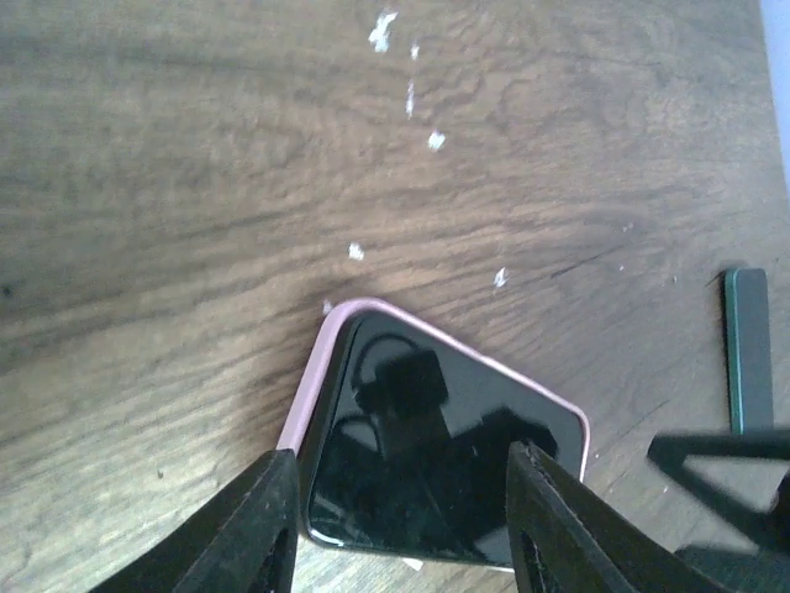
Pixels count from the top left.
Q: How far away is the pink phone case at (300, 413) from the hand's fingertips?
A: 5.8 cm away.
